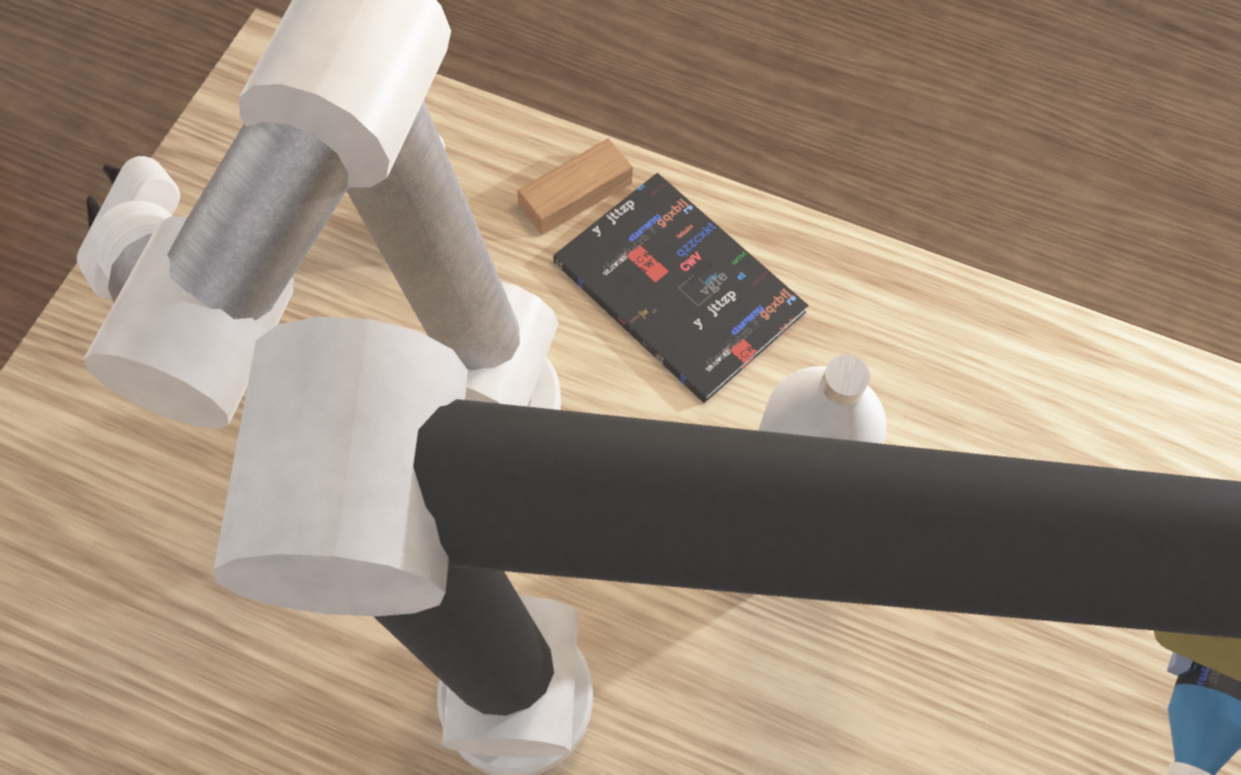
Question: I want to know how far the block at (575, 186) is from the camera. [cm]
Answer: 120.3 centimetres or so.

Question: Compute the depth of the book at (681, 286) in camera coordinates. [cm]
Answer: 117.9 centimetres.

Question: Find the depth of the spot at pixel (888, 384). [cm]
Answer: Around 115.8 centimetres.

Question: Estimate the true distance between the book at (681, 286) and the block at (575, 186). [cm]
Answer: Approximately 14.5 centimetres.

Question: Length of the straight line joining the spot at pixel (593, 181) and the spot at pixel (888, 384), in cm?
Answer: Roughly 34.7 centimetres.

